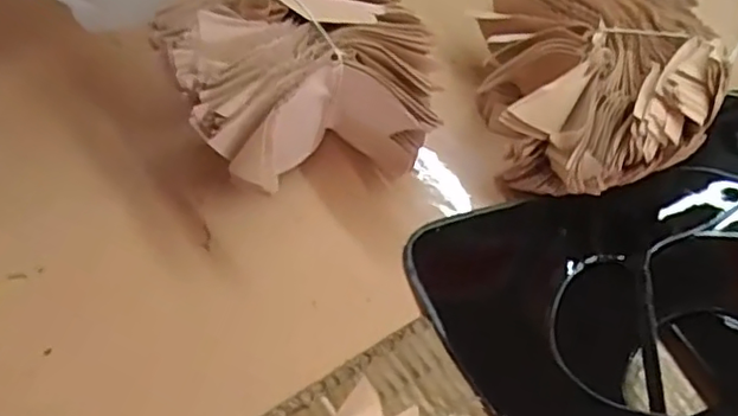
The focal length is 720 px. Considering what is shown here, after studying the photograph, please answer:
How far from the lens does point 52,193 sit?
1.510 ft

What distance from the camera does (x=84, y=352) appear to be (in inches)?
16.56

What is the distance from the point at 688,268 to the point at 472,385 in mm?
155

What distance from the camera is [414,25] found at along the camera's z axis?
0.438 m

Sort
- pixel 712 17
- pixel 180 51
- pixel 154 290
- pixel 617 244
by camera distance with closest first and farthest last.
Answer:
1. pixel 180 51
2. pixel 154 290
3. pixel 617 244
4. pixel 712 17

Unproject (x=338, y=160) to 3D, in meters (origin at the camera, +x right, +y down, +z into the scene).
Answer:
(-0.020, -0.031, 0.476)

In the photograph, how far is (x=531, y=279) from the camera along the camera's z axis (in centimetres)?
50.1

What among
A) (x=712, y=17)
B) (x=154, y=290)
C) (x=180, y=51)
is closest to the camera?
(x=180, y=51)

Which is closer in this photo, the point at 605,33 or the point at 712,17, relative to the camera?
the point at 605,33

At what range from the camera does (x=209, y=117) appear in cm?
39.8

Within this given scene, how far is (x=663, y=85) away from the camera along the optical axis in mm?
419

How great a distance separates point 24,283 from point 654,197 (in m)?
0.406

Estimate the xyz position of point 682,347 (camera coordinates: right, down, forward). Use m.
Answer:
(0.184, 0.082, 0.422)

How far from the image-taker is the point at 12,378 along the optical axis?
413 mm

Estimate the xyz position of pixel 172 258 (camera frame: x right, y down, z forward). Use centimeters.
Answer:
(-12.2, 3.2, 45.0)

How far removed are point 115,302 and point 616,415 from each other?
299mm

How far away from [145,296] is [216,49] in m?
0.156

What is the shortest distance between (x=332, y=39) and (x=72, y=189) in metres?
0.191

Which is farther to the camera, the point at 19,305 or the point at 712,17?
the point at 712,17

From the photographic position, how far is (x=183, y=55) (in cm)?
39.3

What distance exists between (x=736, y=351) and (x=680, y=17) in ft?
0.692

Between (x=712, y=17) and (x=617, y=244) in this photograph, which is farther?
(x=712, y=17)

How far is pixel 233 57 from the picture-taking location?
1.294 ft
